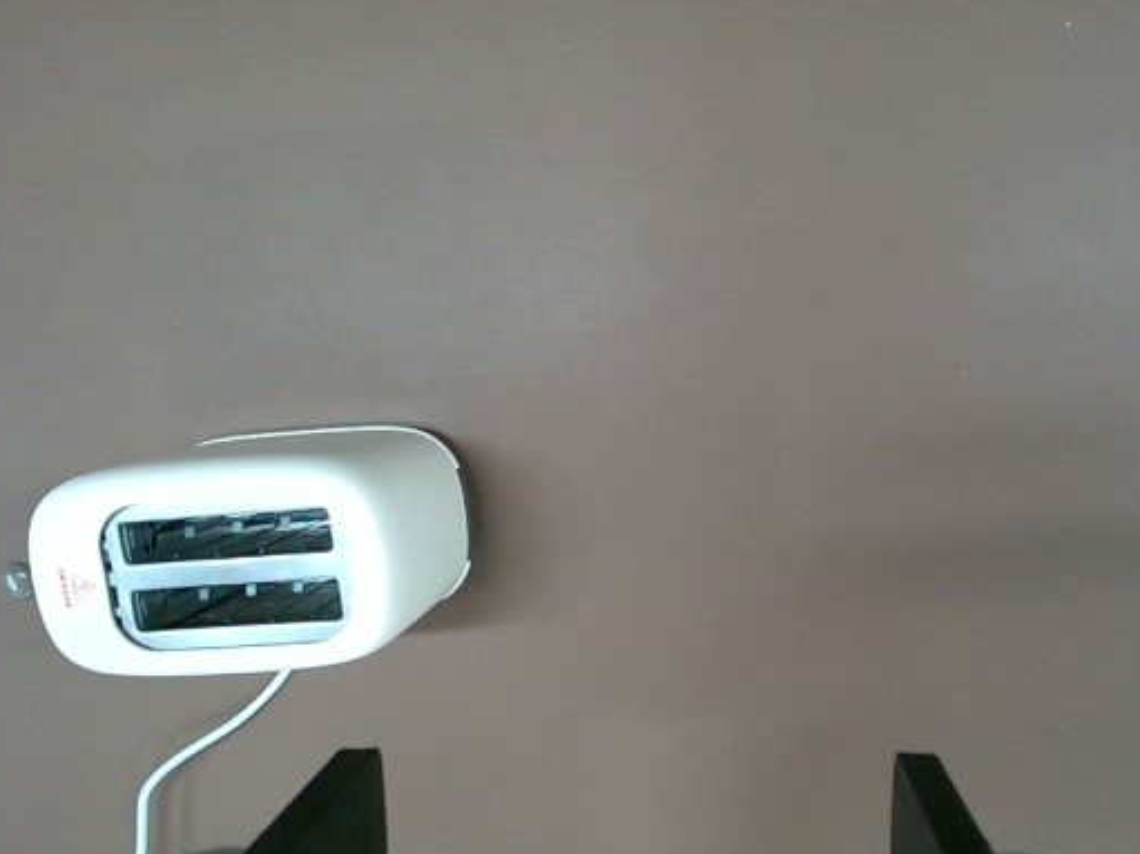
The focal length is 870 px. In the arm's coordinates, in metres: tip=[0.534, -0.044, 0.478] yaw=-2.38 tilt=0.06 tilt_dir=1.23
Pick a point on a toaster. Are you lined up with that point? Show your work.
Toaster: at (250, 549)
Going straight down, the gripper lands at: (711, 487)
Gap right in the picture ~ -0.278 m
Gap up in the picture ~ -0.018 m
Picture right, in the arm's axes = (cos(yaw), sin(yaw)) = (cos(-2.38), sin(-2.38)) = (-0.724, -0.690)
Picture up, in the arm's axes = (-sin(yaw), cos(yaw)) = (0.690, -0.724)
Move = gap right * picture right + gap up * picture up = -0.278 * (-0.724, -0.690) + (-0.018) * (0.690, -0.724) = (0.189, 0.205) m
Target = tip + move = (0.534, -0.044) + (0.189, 0.205) = (0.723, 0.161) m
Length of the move = sqrt(0.189**2 + 0.205**2) = 0.279 m
Lined up (within 0.02 m)? 0.279 >= 0.02, so no
